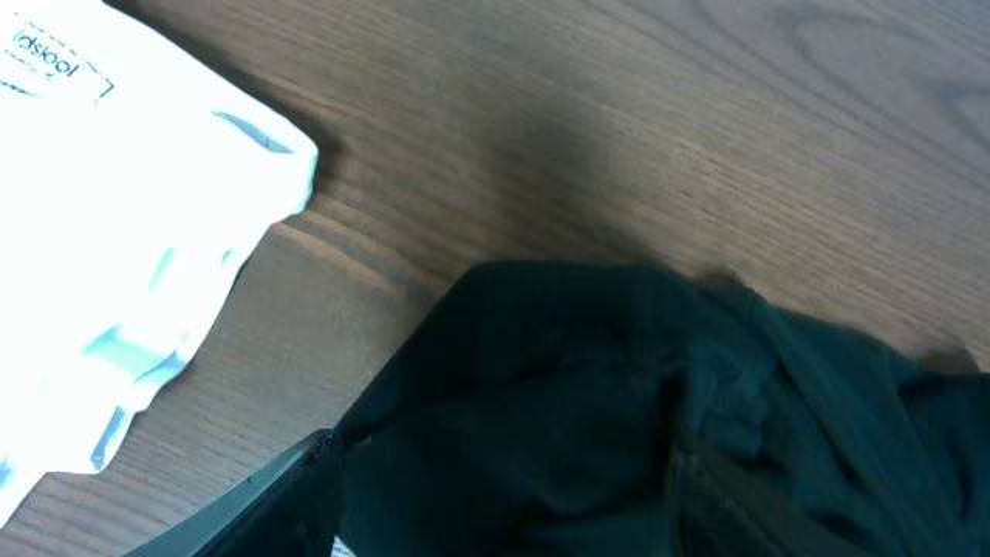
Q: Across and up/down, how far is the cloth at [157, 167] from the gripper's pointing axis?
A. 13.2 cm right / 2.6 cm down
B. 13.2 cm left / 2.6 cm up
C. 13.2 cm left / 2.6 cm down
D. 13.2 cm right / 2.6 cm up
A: B. 13.2 cm left / 2.6 cm up
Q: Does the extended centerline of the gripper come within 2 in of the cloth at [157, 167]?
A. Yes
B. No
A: B. No
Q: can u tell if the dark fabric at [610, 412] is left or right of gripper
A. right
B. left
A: A. right
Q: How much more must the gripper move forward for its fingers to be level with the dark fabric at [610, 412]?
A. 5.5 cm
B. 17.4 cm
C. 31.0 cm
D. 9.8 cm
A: D. 9.8 cm
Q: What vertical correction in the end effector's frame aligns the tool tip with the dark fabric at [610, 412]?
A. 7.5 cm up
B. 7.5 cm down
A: B. 7.5 cm down
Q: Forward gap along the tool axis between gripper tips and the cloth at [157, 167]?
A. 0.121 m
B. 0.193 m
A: A. 0.121 m
